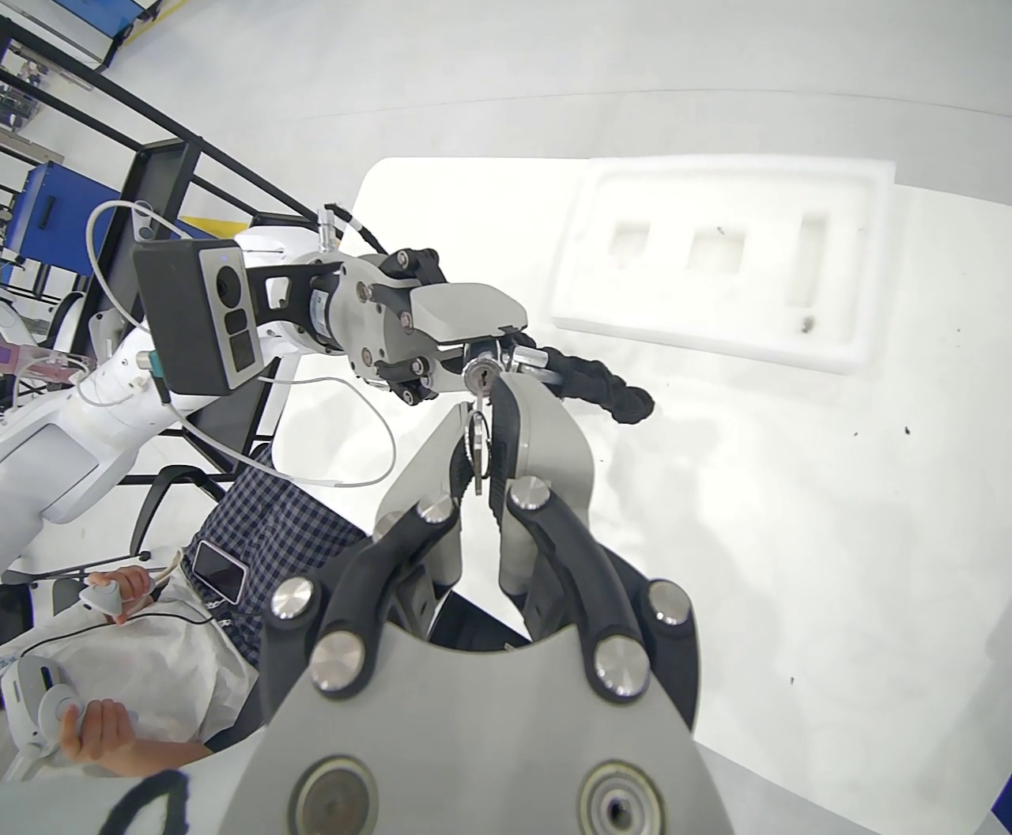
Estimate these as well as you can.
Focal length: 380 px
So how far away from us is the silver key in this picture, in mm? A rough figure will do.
The silver key appears at a camera distance of 110 millimeters.
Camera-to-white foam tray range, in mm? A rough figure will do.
The estimated depth of the white foam tray from the camera is 391 millimeters.
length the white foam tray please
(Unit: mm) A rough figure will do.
Tip to tip, the white foam tray measures about 327 millimeters.
